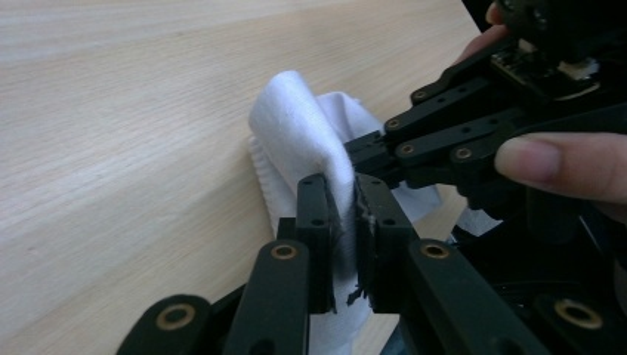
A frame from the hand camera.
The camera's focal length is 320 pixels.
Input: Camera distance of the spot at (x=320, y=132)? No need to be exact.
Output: Approximately 10cm.
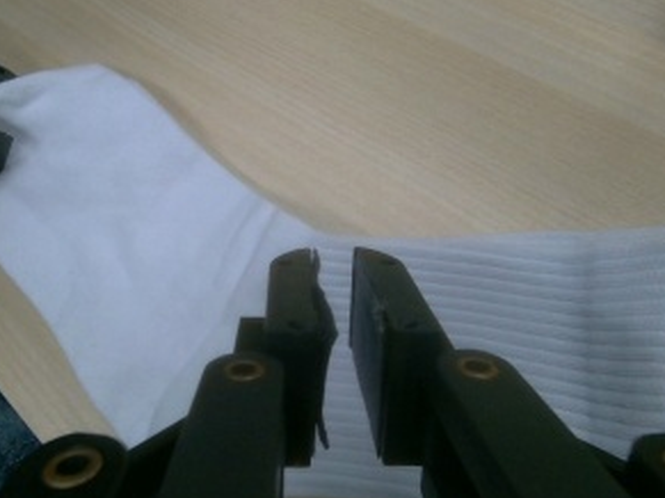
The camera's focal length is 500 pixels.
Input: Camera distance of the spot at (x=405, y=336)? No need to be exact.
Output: Approximately 7cm.
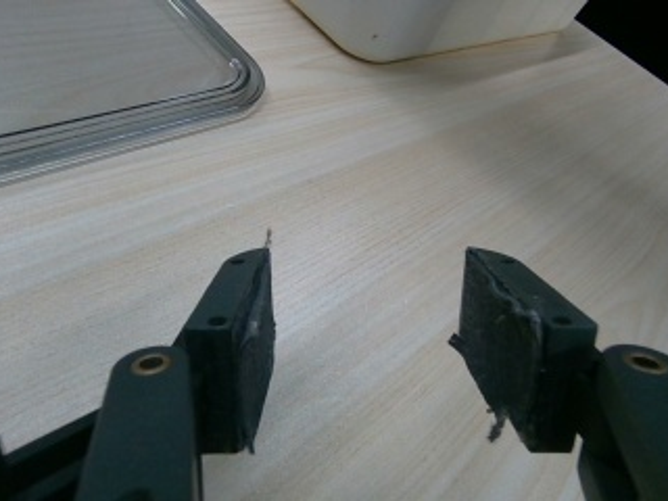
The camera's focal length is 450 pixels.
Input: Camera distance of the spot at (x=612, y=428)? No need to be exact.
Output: Approximately 6cm.
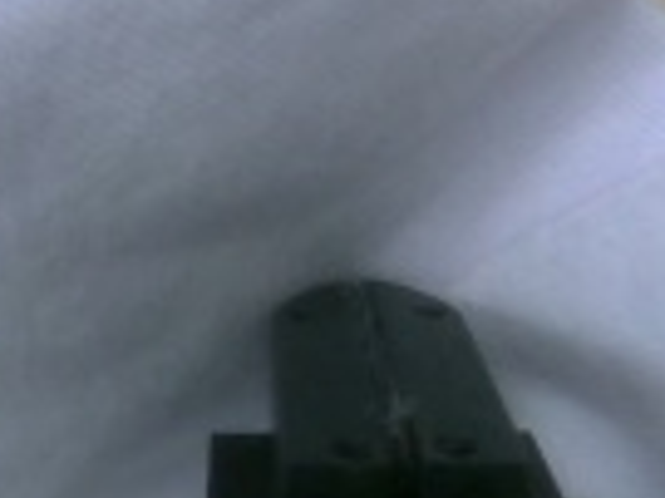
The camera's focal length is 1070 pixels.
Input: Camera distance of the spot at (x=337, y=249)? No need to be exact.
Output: Approximately 10cm.
